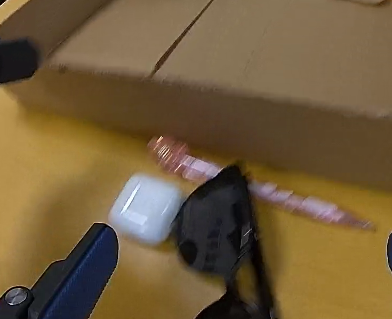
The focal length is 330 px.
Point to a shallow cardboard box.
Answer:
(310,131)

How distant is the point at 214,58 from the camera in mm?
298

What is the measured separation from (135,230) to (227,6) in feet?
0.896

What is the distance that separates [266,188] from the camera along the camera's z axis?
0.208 m

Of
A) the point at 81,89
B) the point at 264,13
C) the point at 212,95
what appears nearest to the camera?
the point at 212,95

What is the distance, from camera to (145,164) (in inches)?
9.94

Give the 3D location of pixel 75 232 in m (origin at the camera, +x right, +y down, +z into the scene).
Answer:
(-0.092, 0.056, 0.231)

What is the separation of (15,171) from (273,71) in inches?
10.21

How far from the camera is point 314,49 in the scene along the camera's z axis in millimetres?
278

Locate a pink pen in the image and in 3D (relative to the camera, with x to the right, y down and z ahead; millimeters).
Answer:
[289,195], at (58, 23, 199)

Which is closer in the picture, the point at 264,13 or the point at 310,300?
the point at 310,300

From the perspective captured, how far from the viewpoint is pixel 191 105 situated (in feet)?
0.610

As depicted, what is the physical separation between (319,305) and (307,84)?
176 mm

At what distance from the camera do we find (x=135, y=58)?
0.324 m

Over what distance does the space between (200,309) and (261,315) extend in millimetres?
46

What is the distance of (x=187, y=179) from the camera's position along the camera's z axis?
0.233 metres

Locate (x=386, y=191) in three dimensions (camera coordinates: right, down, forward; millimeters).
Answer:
(123, 24, 188)

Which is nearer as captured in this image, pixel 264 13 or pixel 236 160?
pixel 236 160

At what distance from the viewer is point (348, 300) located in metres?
0.161

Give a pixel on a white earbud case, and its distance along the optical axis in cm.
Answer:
(145, 208), 20.9 cm
